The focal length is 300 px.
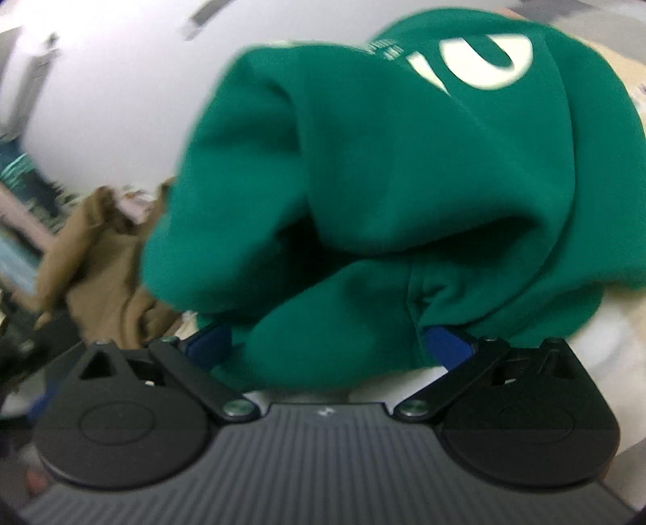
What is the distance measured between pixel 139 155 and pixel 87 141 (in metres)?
0.39

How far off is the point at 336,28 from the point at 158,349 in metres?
1.39

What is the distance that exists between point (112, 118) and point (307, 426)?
5.812 ft

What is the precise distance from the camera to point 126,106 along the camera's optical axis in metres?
1.15

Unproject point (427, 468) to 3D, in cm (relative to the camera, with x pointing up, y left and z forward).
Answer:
(-3.7, -1.8, 3.9)

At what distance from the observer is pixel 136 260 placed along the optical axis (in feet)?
1.38

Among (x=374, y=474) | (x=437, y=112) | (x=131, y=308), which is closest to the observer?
(x=374, y=474)

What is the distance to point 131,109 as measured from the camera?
1169 mm

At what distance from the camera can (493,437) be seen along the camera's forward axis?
42 millimetres

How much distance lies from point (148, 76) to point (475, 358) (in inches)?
63.34

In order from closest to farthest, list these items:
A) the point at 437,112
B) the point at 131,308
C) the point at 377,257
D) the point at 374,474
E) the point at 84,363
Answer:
1. the point at 374,474
2. the point at 84,363
3. the point at 437,112
4. the point at 377,257
5. the point at 131,308

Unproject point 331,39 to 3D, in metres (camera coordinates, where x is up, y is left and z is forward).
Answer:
(0.945, -0.032, 1.066)

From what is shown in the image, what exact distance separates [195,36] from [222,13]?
0.546 feet

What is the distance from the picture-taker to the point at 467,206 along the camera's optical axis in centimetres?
9.0

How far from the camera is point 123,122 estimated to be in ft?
3.96

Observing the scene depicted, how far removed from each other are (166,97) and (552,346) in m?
1.60

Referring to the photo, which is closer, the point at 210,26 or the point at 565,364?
the point at 565,364

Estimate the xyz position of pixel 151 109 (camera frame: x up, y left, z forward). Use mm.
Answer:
(730, 879, 1196)

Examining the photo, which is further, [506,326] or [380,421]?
[506,326]

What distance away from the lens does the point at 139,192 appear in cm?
150.3

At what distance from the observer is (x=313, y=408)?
58 millimetres

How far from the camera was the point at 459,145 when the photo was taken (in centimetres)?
8.8

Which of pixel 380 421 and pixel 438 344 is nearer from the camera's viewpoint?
pixel 380 421
